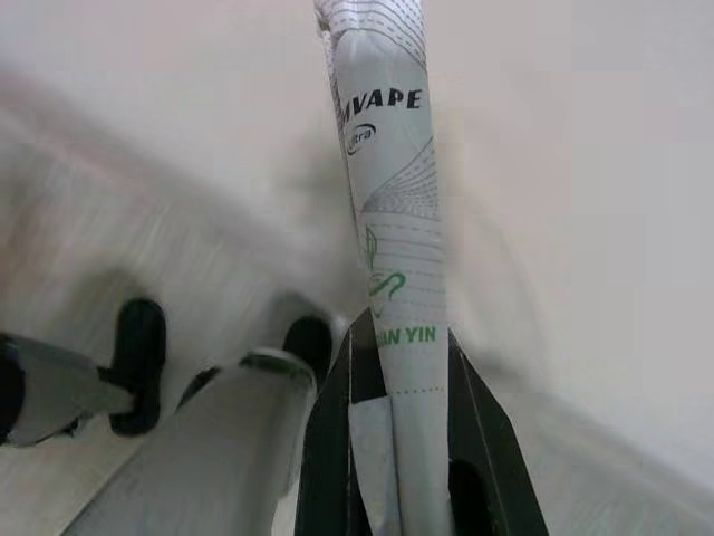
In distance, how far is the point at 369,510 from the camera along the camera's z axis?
0.061 m

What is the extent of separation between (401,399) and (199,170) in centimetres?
15.7

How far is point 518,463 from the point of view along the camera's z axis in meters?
0.063

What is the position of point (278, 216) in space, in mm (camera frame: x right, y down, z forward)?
(-33, -19, 189)

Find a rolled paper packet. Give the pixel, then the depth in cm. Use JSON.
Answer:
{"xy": [391, 201], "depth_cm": 6.6}

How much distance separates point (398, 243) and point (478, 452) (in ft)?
0.101

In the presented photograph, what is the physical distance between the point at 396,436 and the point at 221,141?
0.156m

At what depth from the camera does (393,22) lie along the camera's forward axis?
7.0 cm

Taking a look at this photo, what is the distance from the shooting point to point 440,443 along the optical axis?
0.062 meters

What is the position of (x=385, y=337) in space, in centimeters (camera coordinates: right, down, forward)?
(0.4, 1.1, 6.5)

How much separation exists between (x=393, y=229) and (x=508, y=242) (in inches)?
4.90

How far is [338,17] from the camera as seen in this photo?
0.236 ft

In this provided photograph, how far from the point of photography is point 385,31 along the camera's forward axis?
0.069 meters

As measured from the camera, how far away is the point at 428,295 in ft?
0.211

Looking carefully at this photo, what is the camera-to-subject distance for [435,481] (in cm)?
6.2
